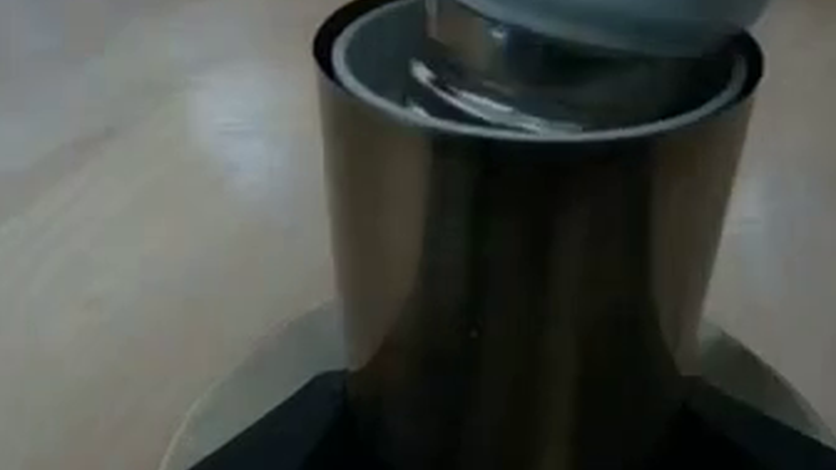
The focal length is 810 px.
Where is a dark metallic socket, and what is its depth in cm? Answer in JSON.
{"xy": [526, 242], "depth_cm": 6.7}
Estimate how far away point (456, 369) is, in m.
0.08
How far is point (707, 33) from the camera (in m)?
0.06
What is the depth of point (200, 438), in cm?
10.8
